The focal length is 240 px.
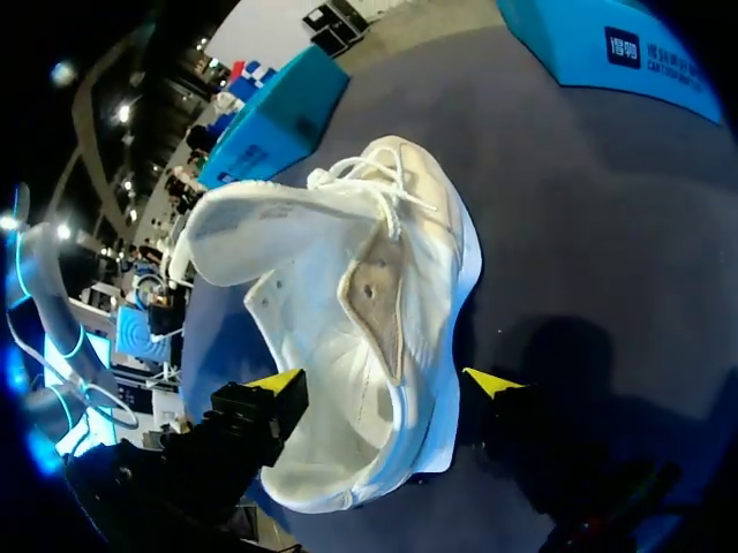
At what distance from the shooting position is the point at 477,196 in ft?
0.633

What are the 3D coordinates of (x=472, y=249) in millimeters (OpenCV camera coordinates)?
(62, -24, 165)

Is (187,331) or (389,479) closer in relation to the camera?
(389,479)

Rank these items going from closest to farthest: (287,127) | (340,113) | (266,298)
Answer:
(266,298) < (287,127) < (340,113)

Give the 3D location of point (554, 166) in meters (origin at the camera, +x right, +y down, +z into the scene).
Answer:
(0.149, -0.104, 0.158)

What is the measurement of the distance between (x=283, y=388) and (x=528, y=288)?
0.539 feet

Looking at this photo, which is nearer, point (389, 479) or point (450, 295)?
point (389, 479)

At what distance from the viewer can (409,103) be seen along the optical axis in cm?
28.2

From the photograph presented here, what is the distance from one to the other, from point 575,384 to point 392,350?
0.444ft

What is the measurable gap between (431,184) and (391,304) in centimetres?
9.6

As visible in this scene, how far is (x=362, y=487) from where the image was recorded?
8.2 centimetres

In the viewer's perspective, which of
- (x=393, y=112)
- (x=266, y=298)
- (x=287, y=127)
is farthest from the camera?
(x=287, y=127)

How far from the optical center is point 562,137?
156 mm

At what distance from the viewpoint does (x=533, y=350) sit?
140mm

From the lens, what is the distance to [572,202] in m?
0.144

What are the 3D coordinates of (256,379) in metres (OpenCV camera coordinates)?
(-0.186, 0.139, 0.296)

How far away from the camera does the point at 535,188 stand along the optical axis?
16.5 centimetres

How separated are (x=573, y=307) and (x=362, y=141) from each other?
0.328 metres

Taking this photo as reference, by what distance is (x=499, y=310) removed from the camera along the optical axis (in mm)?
161

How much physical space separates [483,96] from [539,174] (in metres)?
0.148

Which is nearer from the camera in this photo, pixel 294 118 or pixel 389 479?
pixel 389 479

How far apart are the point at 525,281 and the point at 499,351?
54 mm

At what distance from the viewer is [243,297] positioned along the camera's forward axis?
1.216ft
